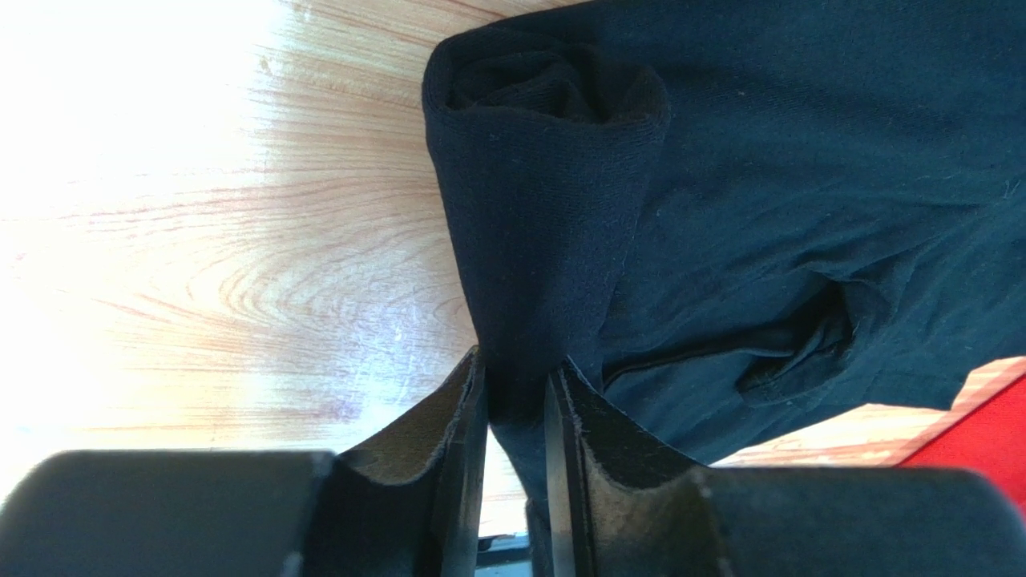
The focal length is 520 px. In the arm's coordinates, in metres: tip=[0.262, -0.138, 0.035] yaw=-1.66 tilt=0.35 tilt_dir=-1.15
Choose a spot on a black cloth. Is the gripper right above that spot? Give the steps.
Black cloth: at (732, 165)
Spot straight below the gripper: (517, 359)
Gap right in the picture: about 0.076 m
Gap up in the picture: about 0.038 m
Picture right, in the arm's axes = (cos(yaw), sin(yaw)) = (cos(-1.66), sin(-1.66)) = (-0.089, -0.996)
Picture up, in the arm's axes = (-sin(yaw), cos(yaw)) = (0.996, -0.089)
Move = gap right * picture right + gap up * picture up = 0.076 * (-0.089, -0.996) + 0.038 * (0.996, -0.089) = (0.031, -0.079) m
Target = tip + move = (0.262, -0.138) + (0.031, -0.079) = (0.293, -0.217) m
Distance to move = sqrt(0.031^2 + (-0.079)^2) = 0.085 m
Lined up (within 0.02 m)? 0.085 >= 0.02, so no
